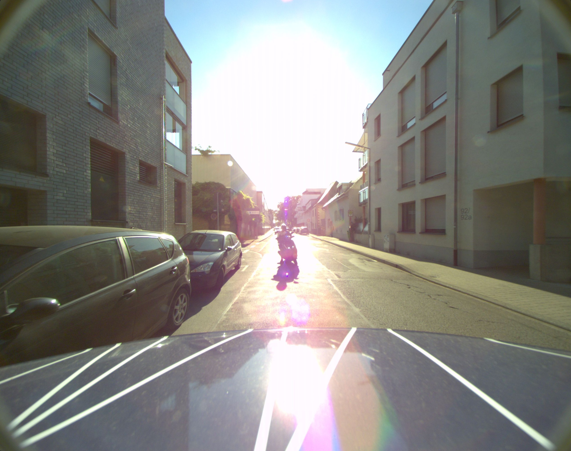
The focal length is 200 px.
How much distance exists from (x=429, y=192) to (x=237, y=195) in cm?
1967

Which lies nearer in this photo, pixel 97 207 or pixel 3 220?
pixel 3 220

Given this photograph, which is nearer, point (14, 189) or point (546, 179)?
point (14, 189)

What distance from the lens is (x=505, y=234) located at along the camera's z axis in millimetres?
6763

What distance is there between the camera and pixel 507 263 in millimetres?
6773

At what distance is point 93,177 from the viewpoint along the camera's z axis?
224 inches

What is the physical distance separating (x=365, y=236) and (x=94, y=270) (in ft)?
54.2

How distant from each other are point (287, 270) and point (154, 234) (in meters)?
5.49

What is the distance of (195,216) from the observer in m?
20.1

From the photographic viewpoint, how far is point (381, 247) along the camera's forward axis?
500 inches

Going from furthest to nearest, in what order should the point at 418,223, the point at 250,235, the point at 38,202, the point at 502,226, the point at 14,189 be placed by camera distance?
the point at 250,235 > the point at 418,223 > the point at 502,226 > the point at 38,202 > the point at 14,189

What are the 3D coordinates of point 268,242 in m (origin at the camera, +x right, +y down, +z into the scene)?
(-1.91, 1.57, 20.96)

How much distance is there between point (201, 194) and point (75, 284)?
1909 cm

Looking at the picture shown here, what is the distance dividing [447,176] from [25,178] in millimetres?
12227

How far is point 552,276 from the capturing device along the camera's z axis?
202 inches

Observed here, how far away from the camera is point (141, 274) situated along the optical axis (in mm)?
2485

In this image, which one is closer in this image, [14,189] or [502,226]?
[14,189]

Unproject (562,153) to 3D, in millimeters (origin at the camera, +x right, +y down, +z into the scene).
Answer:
(6884, -1843, 4999)

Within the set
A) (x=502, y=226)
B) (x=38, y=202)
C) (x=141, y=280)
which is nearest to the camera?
(x=141, y=280)

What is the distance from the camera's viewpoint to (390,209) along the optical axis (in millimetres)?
11689

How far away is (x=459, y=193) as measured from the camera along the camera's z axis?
23.7ft

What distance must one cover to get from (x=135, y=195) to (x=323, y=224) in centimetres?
3203

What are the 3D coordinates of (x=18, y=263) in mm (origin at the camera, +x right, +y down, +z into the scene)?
(-2133, 283, 1593)
